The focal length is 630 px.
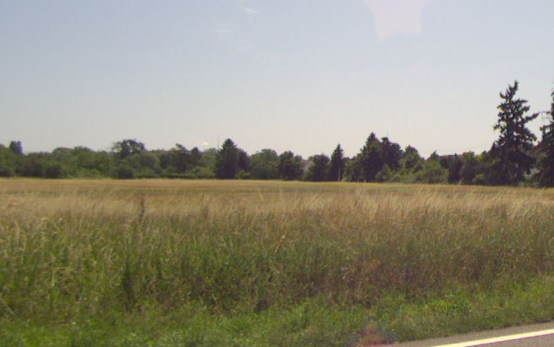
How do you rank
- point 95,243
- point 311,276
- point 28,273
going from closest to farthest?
point 28,273 < point 311,276 < point 95,243

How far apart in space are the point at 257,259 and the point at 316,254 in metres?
0.67

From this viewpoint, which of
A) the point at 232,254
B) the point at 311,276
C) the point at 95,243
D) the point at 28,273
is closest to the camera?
the point at 28,273

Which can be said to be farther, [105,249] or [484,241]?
[484,241]

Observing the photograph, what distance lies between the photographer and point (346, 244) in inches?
307

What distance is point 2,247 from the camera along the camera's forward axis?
668 centimetres

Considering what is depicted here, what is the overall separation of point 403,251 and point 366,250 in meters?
0.46

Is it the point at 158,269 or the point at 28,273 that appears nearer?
the point at 28,273

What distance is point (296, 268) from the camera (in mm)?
6906

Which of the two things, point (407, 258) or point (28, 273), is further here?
point (407, 258)

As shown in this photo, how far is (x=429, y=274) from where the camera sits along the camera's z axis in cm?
731

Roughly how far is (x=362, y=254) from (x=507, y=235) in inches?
77.8

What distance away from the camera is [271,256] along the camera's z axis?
7683 millimetres

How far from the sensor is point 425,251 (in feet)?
24.5

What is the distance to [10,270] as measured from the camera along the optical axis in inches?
253

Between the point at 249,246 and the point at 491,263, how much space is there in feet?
10.1

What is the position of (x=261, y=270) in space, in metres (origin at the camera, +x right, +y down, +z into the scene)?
(-0.14, 1.00, 6.99)

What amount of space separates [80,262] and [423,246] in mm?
3789

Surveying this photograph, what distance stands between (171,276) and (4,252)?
5.10 feet

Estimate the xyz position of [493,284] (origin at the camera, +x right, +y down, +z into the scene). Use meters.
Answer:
(2.56, 1.28, 7.12)

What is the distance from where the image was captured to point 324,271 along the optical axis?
23.5 ft

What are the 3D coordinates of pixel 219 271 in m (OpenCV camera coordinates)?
(-0.57, 1.00, 6.92)

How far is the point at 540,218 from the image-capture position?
10.3 m
